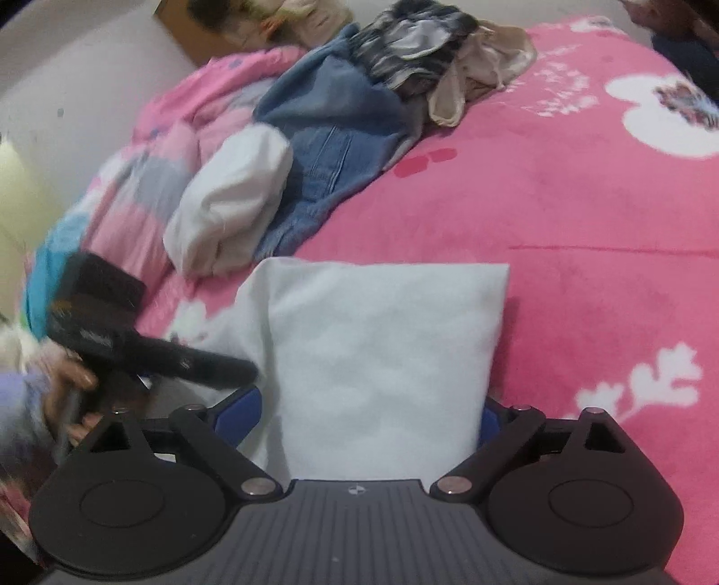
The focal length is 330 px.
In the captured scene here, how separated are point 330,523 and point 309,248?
28.0cm

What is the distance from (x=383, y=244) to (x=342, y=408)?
0.146 m

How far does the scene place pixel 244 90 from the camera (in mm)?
808

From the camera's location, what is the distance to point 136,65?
152.9cm

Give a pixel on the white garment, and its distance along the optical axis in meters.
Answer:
(381,350), 0.138 meters

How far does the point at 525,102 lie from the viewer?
0.283m

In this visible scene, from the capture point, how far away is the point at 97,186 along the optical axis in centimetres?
46.4

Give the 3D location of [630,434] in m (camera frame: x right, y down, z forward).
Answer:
(0.095, 0.043, 0.082)

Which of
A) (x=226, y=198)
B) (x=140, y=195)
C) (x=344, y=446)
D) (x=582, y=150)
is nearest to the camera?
(x=344, y=446)

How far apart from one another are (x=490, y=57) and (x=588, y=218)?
1.111 ft

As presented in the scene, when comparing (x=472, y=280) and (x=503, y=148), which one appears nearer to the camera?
(x=472, y=280)

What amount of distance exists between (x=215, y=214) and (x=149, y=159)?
1.238ft

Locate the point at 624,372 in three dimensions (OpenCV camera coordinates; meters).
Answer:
(0.102, 0.024, 0.097)

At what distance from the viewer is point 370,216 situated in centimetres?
28.7

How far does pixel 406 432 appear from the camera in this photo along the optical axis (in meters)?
0.121

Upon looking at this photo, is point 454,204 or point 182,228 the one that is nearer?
point 454,204

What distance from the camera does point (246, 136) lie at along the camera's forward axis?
0.389 metres

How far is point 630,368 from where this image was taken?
3.78 inches

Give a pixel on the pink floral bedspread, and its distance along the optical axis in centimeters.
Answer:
[583, 202], 15.9 centimeters
